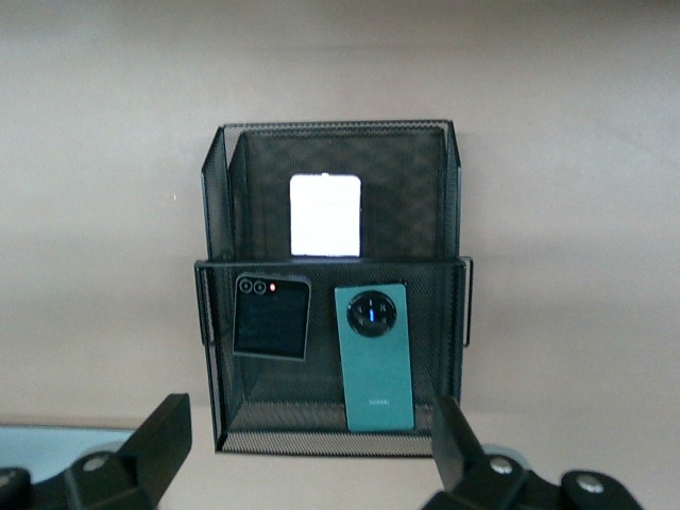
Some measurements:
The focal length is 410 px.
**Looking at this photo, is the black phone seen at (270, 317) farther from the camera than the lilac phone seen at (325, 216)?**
No.

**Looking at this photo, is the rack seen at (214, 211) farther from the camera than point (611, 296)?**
No.

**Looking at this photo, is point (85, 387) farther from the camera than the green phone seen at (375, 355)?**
Yes.

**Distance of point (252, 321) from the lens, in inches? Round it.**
Roughly 16 in.

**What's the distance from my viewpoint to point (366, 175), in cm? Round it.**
Roughly 50 cm.

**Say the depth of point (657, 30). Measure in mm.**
Roughly 456 mm.

